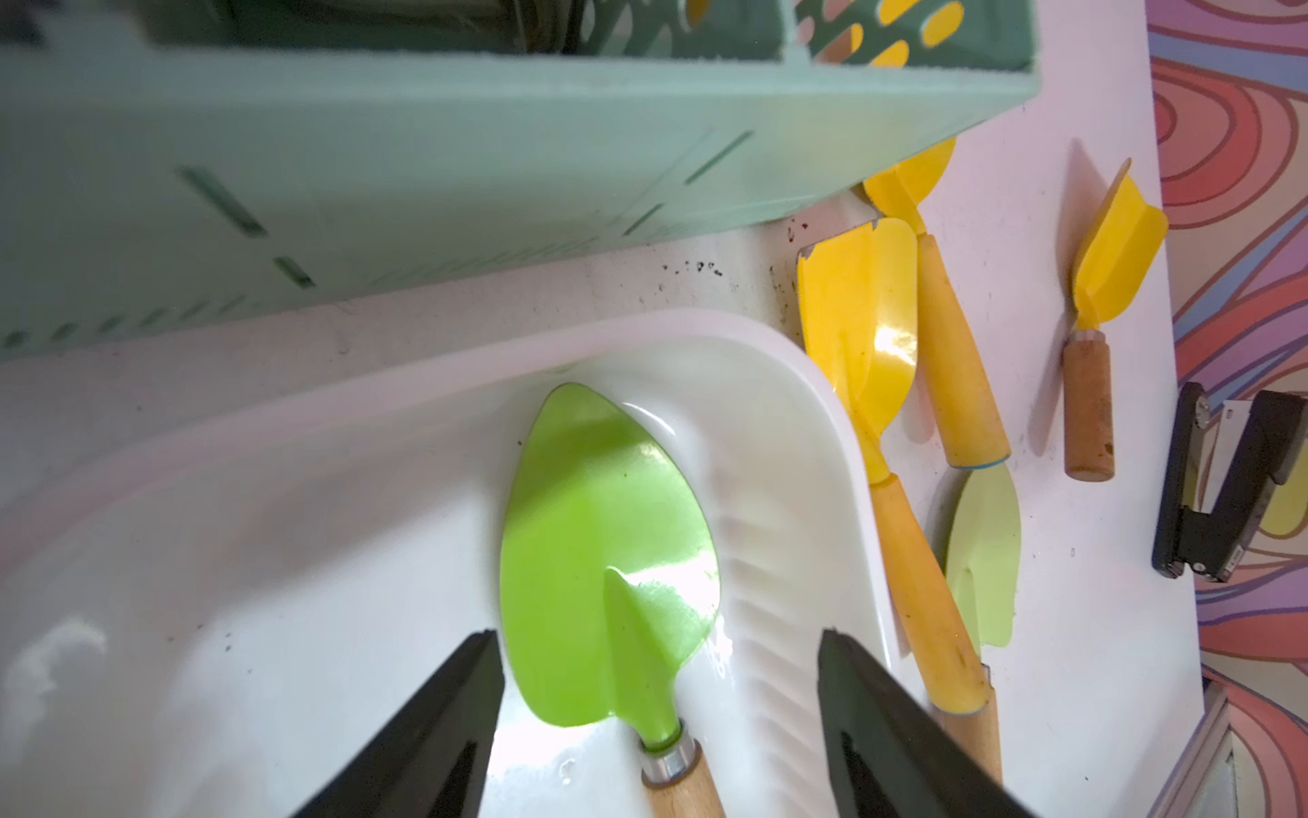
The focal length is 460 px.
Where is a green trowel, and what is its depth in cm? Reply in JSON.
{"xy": [610, 592], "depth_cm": 14.7}
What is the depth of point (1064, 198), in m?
0.301
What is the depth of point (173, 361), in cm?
10.5
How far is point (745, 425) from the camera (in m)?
0.139
